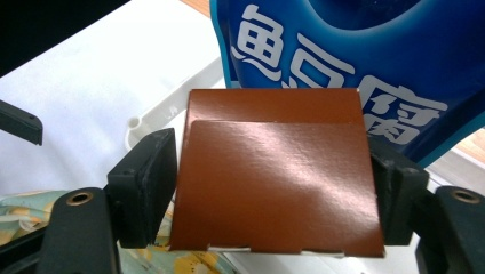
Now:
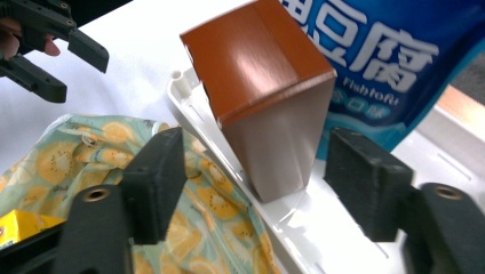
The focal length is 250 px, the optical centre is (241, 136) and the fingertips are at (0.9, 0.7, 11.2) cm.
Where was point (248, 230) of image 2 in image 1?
out of view
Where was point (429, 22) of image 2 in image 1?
[434, 81]
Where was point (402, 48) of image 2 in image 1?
[401, 104]
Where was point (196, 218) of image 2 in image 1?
out of view
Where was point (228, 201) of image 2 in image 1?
[215, 271]
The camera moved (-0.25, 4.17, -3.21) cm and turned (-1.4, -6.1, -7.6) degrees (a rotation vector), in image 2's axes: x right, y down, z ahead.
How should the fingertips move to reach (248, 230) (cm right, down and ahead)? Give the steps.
Match in image 1: out of view, so can't triangulate
Estimated depth ≈ 22.3 cm
Right of the camera = (x - centre x) × depth / focal length = (248 - 241) × 22.3 / 250 = 0.6 cm
Down from the camera = (y - centre y) × depth / focal length = (230 - 136) × 22.3 / 250 = 8.4 cm
From the fingertips = (right, down, depth) - fingertips = (0.6, 8.4, 22.3) - (0.9, 0.7, 11.2) = (-0.3, 7.7, 11.1) cm
Is that point where the fingertips would close? no
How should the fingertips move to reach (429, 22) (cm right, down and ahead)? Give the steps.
Match in image 1: (434, 81)
Lens distortion: small
Corrected for the turn = (434, 81) rotated by (1.4, 6.1, 7.6) degrees = (488, 99)
Shift in y = 99 - 22 = 77 px
Pixels from centre = 99 - 136 = -37 px
Depth = (focal length × move down - pixels from centre × move ahead) / shift = (250 × 4.17 - (-37) × (-3.21)) / 77 = (1042.5 - 118.77) / 77 = 923.73 / 77 = 12.0 cm
Right of the camera = (x - centre x) × depth / focal length = (429 - 241) × 12.0 / 250 = 9.0 cm
Down from the camera = (y - centre y) × depth / focal length = (22 - 136) × 12.0 / 250 = -5.5 cm
From the fingertips = (right, down, depth) - fingertips = (9.0, -5.5, 12.0) - (0.9, 0.7, 11.2) = (8.1, -6.2, 0.8) cm
Is that point where the fingertips would close? no
